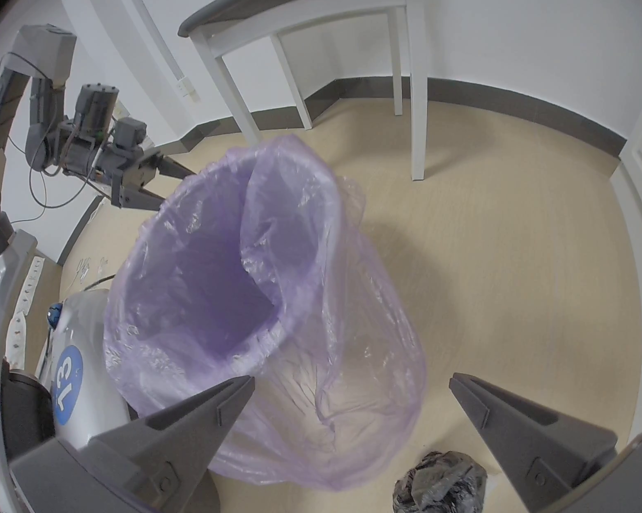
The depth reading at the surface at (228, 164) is 9 inches.
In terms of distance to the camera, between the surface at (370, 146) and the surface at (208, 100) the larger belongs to the surface at (208, 100).
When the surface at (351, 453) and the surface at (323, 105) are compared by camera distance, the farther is the surface at (323, 105).
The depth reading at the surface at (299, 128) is 30 inches.
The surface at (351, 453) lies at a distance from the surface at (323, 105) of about 42 inches.
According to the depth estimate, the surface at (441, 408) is 9 inches from the camera.
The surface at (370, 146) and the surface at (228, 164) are 19 inches apart.
